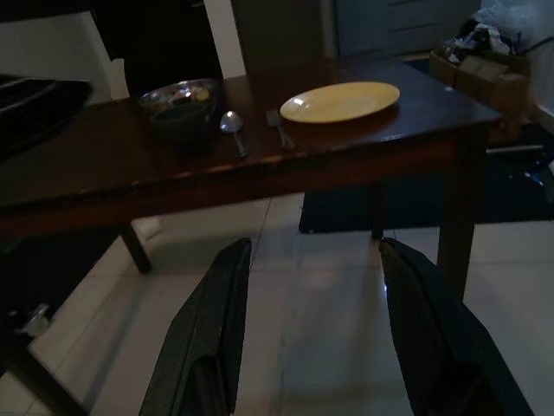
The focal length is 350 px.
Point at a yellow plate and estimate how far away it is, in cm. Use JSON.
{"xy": [335, 103], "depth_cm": 63.2}
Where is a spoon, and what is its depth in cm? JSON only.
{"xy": [231, 121], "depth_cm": 59.8}
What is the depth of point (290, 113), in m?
0.602
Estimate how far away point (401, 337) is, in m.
0.093
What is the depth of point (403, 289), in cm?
9.2
